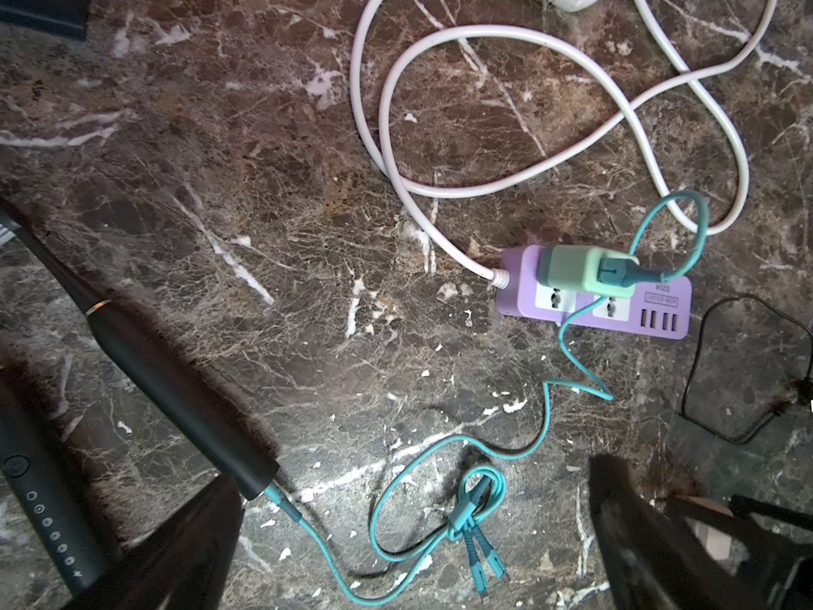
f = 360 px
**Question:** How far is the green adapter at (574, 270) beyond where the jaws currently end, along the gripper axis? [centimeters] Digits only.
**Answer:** 13.7

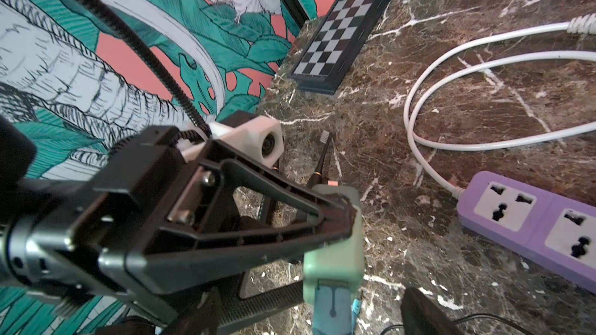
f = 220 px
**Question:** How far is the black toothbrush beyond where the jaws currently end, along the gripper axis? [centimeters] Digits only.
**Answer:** 28.3

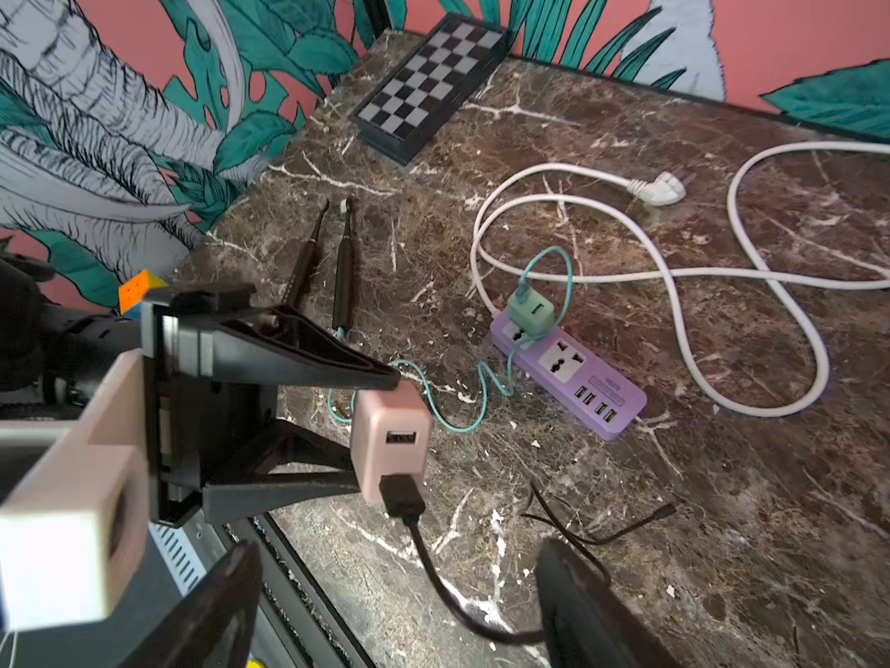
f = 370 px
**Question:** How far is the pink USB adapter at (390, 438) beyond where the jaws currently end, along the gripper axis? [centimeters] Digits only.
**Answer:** 5.4

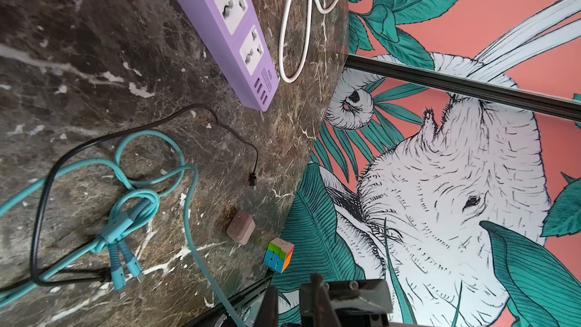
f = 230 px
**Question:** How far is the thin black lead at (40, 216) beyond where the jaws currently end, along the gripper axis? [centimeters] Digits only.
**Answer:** 4.3

